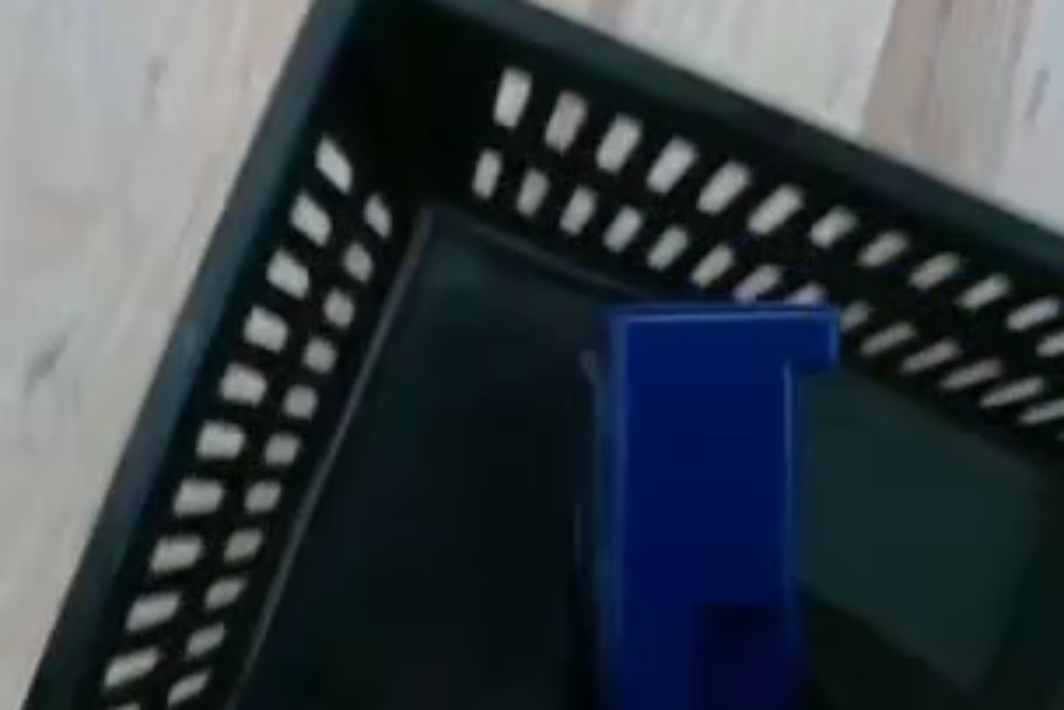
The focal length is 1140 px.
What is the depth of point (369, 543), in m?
0.169
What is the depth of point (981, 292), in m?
0.140
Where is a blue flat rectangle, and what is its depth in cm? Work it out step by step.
Pixel: (715, 533)
Opposite edges: (596, 659), (795, 667)
Span in the image = sqrt((795 - 596)^2 + (667 - 659)^2) = 199 px
Physical span: about 1.4 cm
Depth = focal length * physical span / span in the image = 1140 * 1.4 / 199 = 8.0 cm
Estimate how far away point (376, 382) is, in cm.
16.9
